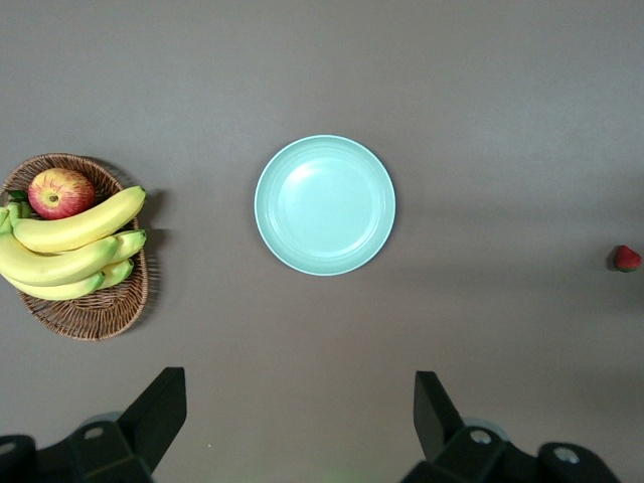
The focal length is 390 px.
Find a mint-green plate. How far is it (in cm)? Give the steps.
Position in the image: (325, 198)
Edges: (325, 135), (325, 275)
Apparent size = 275 - 135 = 140 px
Physical size ≈ 19.9 cm
Distance from the camera = focal length × physical size / apparent size = 390 × 19.9 / 140 = 55.4 cm
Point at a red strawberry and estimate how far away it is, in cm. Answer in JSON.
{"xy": [627, 261], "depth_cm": 56.3}
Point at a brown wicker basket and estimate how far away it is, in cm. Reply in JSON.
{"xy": [99, 316], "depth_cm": 60.1}
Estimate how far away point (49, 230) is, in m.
0.503
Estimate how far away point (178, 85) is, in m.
0.544
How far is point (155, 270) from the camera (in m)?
0.599
